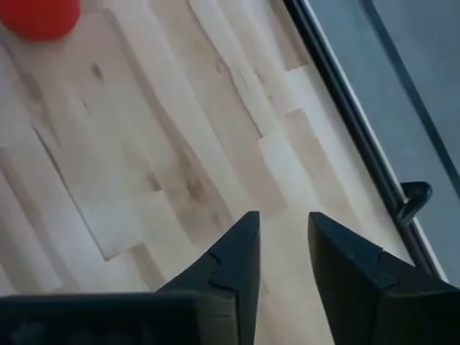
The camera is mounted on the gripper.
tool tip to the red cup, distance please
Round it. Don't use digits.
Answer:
thirty-four centimetres
